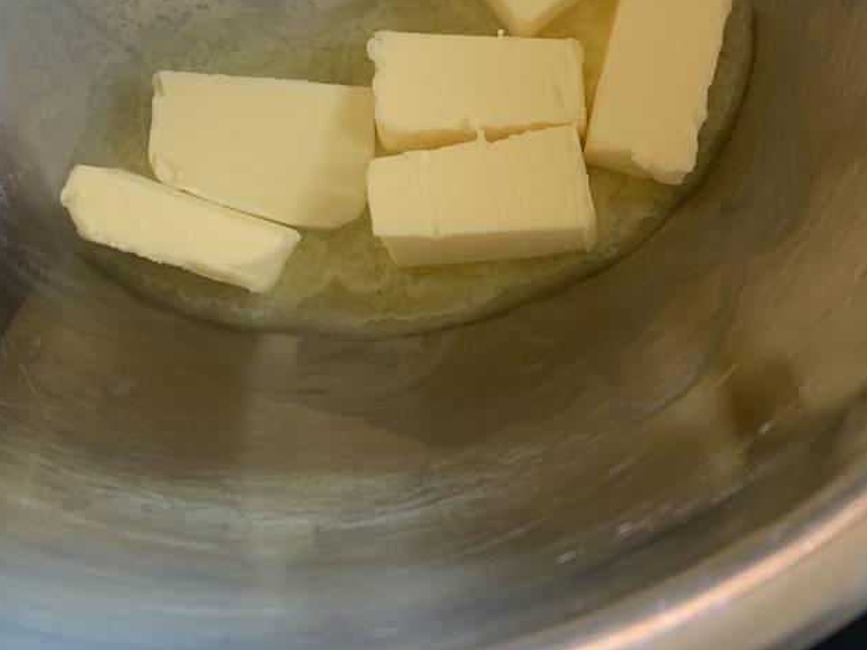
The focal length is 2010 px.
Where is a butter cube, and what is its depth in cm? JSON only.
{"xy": [177, 226], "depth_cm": 31.9}
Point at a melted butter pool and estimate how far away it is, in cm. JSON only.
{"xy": [339, 56], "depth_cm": 34.9}
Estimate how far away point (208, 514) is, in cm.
28.0
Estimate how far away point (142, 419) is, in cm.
29.8
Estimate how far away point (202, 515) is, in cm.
28.0
